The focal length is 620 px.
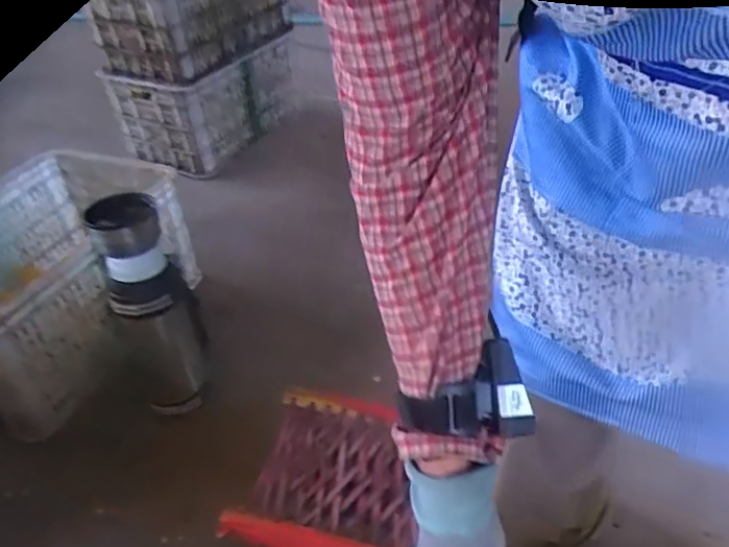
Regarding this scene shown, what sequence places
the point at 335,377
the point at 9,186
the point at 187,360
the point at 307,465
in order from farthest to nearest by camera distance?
the point at 335,377 → the point at 9,186 → the point at 187,360 → the point at 307,465

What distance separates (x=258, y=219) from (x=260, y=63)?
42.3cm

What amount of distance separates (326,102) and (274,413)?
0.925 meters

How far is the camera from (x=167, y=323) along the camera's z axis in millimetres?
1036

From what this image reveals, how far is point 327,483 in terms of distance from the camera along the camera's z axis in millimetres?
745

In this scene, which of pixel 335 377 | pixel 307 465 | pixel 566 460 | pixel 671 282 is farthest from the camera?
pixel 335 377

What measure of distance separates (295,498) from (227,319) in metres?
0.895

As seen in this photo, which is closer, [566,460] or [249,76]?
[566,460]

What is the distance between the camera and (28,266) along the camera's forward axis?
1.255 m

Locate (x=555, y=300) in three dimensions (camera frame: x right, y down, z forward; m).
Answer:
(0.161, 0.022, 0.527)

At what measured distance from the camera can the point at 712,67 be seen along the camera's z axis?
1.144 feet

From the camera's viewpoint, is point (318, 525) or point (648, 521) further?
point (648, 521)

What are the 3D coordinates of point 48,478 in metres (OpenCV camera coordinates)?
(-0.515, 0.334, 1.015)

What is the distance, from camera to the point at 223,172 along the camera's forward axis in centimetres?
164.1

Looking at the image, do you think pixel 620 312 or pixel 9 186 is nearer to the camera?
pixel 620 312

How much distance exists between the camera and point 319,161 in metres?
1.943

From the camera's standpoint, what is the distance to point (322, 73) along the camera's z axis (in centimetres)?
184.4

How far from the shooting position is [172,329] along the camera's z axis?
1.048 m

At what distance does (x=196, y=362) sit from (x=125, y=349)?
159 mm

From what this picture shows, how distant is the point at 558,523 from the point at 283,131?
1.319m

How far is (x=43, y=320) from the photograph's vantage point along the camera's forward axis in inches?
38.32

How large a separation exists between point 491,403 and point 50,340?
82.0 cm

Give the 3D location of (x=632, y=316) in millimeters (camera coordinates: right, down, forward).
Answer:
(216, 35, 503)
